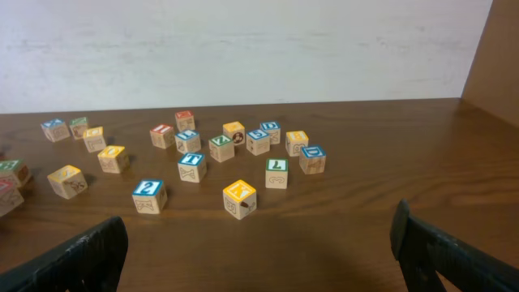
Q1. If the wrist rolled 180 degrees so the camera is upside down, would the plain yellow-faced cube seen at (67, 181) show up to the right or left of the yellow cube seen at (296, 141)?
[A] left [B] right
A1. [B] right

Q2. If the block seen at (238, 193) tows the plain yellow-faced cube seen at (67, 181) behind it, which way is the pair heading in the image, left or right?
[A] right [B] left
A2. [A] right

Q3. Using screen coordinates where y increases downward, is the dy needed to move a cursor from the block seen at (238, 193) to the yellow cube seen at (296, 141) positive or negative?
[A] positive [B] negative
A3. [B] negative

